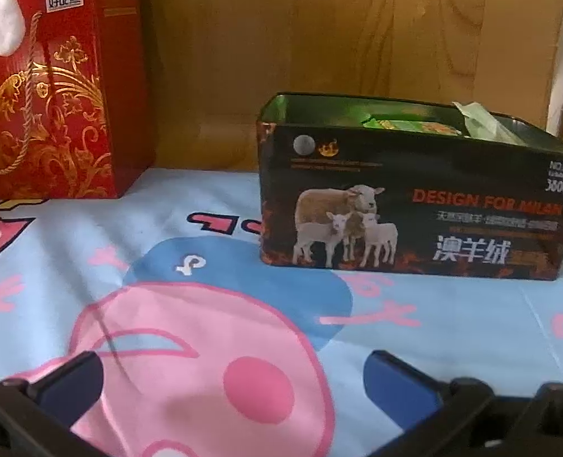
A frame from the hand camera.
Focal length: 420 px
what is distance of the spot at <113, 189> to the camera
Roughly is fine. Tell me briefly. It's roughly 34 cm from the lens.
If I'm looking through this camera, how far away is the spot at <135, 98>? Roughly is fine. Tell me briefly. Depth: 36 cm.
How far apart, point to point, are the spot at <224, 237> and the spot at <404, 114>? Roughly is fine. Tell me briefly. ~18 cm
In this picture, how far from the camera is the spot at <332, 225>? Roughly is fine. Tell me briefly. That's 23 cm.
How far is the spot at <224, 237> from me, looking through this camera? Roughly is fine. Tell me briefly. The depth is 27 cm.
